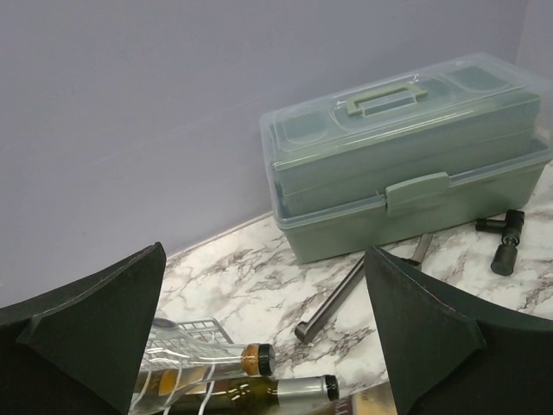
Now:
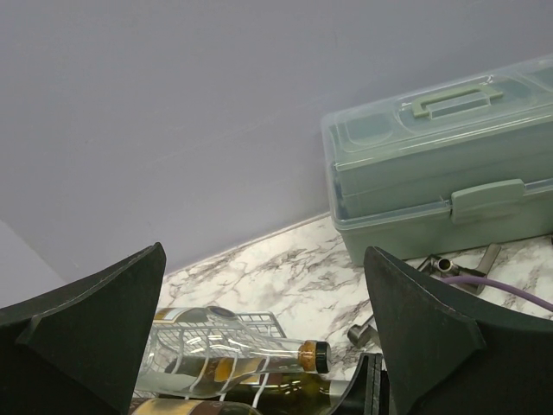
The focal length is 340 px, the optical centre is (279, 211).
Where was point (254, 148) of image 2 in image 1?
[193, 149]
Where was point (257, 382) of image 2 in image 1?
[203, 391]
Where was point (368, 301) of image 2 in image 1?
[314, 297]
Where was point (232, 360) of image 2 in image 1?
[176, 371]
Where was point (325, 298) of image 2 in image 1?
[272, 297]
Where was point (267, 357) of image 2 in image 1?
[212, 365]
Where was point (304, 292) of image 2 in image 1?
[251, 293]
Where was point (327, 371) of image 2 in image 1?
[270, 373]
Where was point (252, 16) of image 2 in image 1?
[182, 13]
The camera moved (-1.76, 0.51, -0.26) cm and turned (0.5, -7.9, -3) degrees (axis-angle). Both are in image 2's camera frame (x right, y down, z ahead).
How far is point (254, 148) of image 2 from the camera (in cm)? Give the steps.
In image 1: (193, 149)
Lens distortion: small
With the camera's turn undone = (193, 149) rotated by (-0.5, 7.9, 3) degrees = (245, 150)
Disparity in x = 245 - 254 = -9 px, too small to triangulate
Depth by eye: about 62.9 cm
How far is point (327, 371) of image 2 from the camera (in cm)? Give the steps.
In image 1: (270, 373)
Lens distortion: small
With the camera's turn undone = (270, 373) rotated by (-0.5, 7.9, 3) degrees = (308, 378)
Disparity in x = 308 - 327 = -19 px
Pixels from centre = 308 - 279 = 29 px
Depth = (focal length * move right - pixels from centre * move ahead) / disparity = (340 * (-1.76) - 29 * (-0.26)) / (-19) = (-598.4 - (-7.54)) / (-19) = -590.86 / (-19) = 31.1 cm
